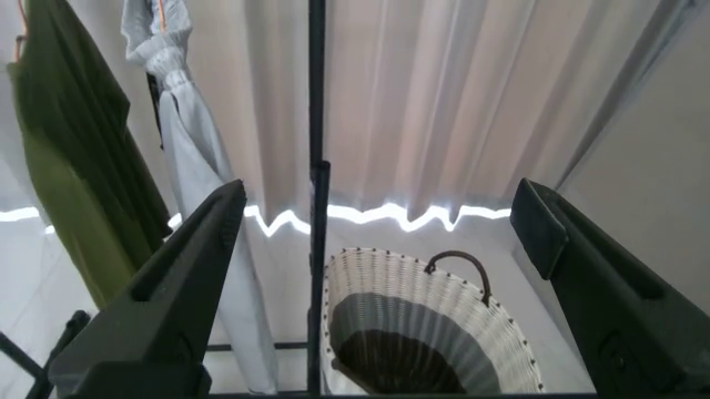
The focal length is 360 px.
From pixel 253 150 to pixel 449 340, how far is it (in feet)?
3.001

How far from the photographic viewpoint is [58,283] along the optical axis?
118.1cm

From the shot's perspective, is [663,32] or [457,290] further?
[663,32]

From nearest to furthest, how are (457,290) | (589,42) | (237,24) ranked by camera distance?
(457,290), (237,24), (589,42)

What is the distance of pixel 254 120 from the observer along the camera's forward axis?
4.023 ft

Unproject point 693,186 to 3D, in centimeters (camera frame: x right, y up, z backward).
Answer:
(84.5, 3.3, -88.6)

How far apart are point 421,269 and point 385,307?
175mm

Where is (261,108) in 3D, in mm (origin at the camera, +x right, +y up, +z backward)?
(-314, 309, -1202)

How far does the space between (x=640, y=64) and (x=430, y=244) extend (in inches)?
38.65

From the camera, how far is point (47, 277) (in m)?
1.191

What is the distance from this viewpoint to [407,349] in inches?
38.59

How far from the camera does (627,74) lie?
1283 millimetres

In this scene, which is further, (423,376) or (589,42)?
(589,42)

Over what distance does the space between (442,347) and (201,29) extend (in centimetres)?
110.6

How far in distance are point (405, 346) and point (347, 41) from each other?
2.982 ft

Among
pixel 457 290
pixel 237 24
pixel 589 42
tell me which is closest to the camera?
pixel 457 290

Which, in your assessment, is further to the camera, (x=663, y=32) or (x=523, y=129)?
(x=523, y=129)

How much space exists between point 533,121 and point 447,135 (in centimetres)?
34.7

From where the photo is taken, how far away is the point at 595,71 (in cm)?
129.3

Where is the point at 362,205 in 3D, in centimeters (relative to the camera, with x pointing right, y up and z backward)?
(3.3, -2.4, -159.0)

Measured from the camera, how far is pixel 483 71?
1.213 metres

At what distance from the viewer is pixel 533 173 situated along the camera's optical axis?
62.29 inches

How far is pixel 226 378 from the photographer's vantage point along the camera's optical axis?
1005mm
